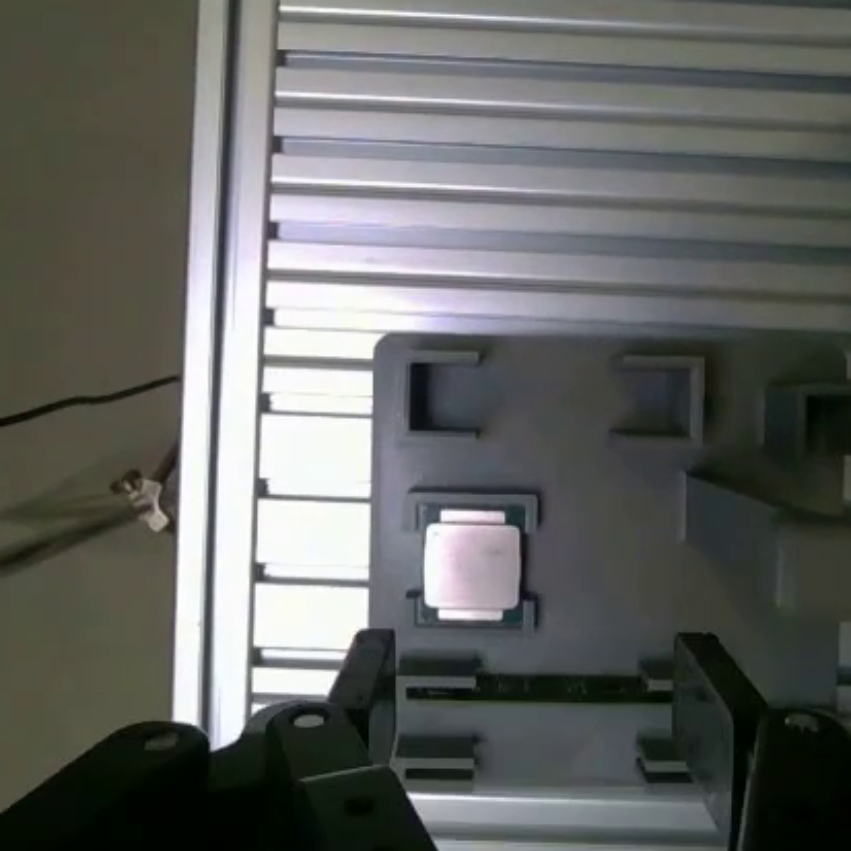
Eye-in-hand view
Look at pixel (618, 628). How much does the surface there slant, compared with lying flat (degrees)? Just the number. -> 1
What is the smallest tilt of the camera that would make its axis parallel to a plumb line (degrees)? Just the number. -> 4
